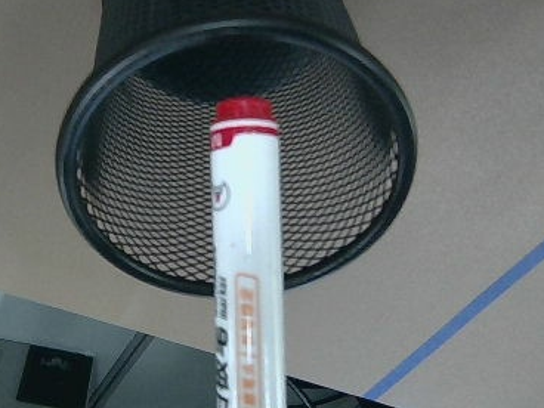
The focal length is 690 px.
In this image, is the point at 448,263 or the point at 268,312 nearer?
the point at 268,312

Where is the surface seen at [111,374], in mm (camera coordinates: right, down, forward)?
(-387, 413, 1620)

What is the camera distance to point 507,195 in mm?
325

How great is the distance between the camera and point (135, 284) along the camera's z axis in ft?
1.122

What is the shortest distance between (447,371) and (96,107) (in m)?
0.320

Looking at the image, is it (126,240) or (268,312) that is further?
(126,240)

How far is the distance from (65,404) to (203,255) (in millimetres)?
1362

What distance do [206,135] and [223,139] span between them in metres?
0.122

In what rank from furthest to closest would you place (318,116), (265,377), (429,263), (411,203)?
(429,263) > (411,203) > (318,116) > (265,377)

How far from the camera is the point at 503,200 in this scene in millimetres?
327

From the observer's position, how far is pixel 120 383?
5.393ft

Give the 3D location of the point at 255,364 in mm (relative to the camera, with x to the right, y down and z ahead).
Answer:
(-3, 31, 134)

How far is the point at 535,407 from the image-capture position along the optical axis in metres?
0.448

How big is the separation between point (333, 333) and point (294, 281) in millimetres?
185

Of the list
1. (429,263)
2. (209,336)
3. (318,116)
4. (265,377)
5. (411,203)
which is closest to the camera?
(265,377)

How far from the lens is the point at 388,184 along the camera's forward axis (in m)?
0.185

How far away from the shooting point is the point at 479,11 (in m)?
0.262

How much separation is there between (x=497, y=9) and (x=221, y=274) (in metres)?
0.177

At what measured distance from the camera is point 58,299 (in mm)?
344

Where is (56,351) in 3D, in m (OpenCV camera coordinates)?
(-0.491, 0.337, 1.524)

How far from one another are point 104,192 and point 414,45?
13.9 cm

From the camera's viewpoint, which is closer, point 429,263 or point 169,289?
point 169,289

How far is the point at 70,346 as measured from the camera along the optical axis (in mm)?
1536
